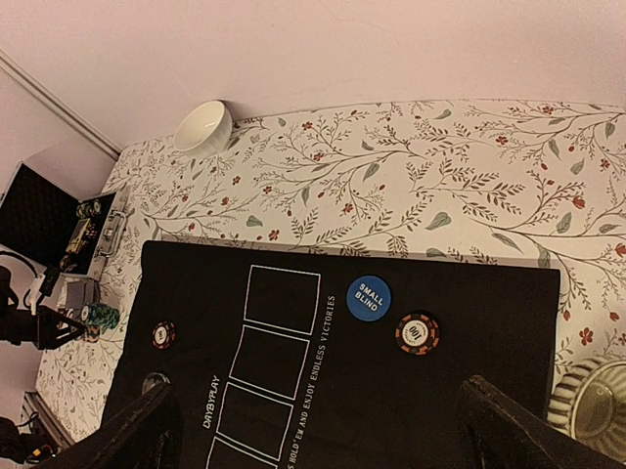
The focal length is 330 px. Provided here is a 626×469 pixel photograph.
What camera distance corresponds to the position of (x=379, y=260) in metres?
0.36

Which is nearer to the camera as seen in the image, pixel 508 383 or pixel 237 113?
pixel 508 383

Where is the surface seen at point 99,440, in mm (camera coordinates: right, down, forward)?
(-51, 49, 57)

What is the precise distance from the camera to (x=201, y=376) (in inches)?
15.63

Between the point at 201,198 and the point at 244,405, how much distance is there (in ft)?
1.15

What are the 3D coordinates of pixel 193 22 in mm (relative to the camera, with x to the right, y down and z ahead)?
(-179, -308, 401)

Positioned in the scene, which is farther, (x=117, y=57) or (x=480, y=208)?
(x=117, y=57)

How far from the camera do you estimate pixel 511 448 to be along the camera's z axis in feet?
0.20

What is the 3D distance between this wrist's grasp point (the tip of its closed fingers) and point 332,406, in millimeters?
261

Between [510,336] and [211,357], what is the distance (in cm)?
35.5

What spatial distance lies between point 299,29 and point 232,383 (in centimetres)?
46.3

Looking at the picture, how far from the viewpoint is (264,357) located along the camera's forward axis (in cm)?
37.5

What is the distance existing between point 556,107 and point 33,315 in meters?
0.86

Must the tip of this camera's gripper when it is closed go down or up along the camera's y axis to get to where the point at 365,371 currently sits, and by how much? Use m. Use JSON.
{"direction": "down", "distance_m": 0.091}

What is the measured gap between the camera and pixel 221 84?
1.715 ft

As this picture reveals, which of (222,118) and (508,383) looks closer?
(508,383)

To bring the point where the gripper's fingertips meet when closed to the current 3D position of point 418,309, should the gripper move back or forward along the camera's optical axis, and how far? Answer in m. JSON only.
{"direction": "forward", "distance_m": 0.231}

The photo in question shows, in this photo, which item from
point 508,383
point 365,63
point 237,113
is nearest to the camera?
point 508,383

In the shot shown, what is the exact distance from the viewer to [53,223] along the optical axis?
658 mm

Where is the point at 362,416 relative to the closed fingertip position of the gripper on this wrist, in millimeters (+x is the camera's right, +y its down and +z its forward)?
(47, 135, 208)

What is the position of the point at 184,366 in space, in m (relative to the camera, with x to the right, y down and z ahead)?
(-0.182, 0.188, 0.416)

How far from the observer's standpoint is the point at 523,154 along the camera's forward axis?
0.35 m

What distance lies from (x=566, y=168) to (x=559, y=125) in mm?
70

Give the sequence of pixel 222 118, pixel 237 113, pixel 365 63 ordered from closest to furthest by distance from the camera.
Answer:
pixel 365 63 < pixel 222 118 < pixel 237 113

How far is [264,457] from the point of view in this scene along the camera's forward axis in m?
0.32

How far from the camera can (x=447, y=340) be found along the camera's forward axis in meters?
0.30

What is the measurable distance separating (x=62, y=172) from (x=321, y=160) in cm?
71.9
